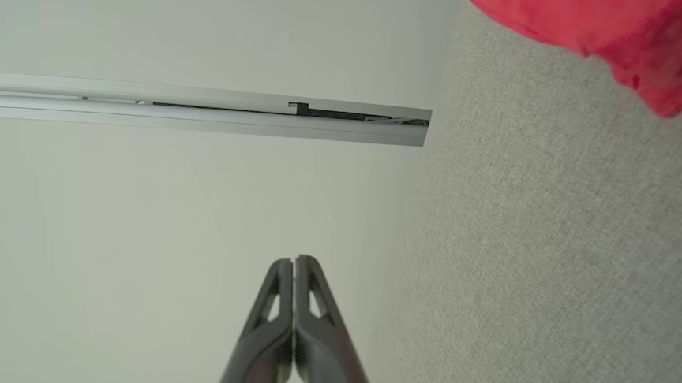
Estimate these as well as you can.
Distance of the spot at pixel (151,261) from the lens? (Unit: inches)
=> Maybe 30.0 inches.
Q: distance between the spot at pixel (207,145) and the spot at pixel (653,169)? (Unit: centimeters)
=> About 64.0 centimeters apart.
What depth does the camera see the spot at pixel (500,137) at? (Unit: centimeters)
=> I'd say 26.1 centimeters.
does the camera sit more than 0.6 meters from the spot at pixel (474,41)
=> no
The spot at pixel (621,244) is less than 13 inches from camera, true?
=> yes
